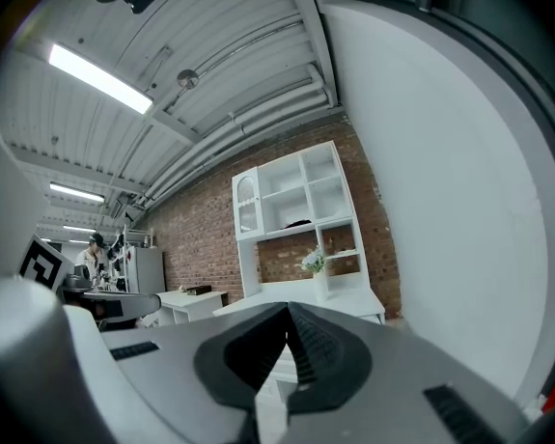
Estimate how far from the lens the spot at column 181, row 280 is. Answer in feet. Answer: It's roughly 6.6 feet from the lens.
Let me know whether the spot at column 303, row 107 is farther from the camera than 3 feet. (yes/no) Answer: Yes.
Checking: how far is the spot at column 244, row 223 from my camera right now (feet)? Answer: That's 4.1 feet.
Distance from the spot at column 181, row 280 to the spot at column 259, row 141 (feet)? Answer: Somewhere around 7.7 feet.
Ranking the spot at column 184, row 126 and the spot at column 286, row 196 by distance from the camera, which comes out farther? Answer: It's the spot at column 184, row 126.
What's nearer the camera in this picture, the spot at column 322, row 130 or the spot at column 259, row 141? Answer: The spot at column 322, row 130, I think.
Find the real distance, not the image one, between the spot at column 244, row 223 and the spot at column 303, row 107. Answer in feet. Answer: Estimated: 4.3 feet.
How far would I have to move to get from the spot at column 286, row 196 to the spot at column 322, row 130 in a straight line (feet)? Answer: approx 3.0 feet
